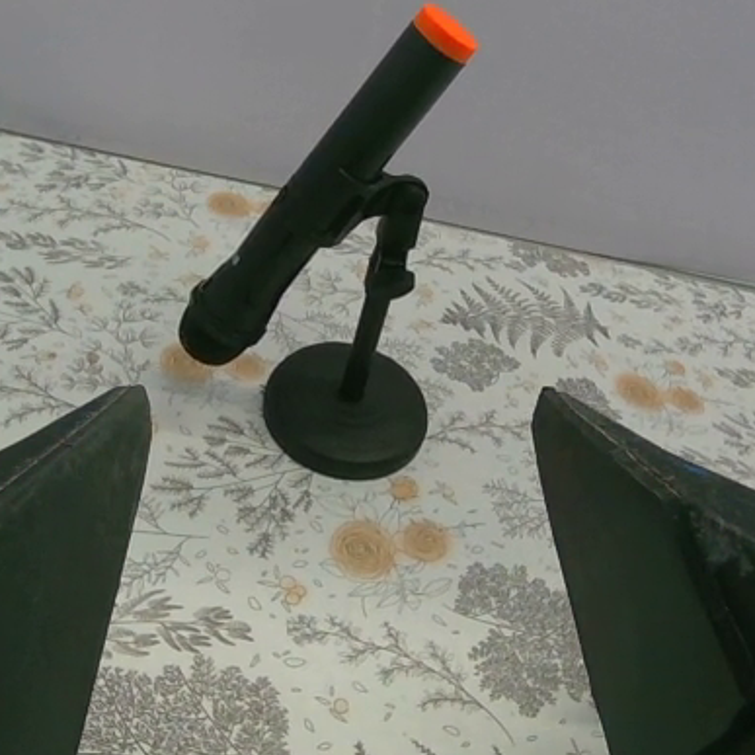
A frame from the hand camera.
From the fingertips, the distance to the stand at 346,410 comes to 37 centimetres.
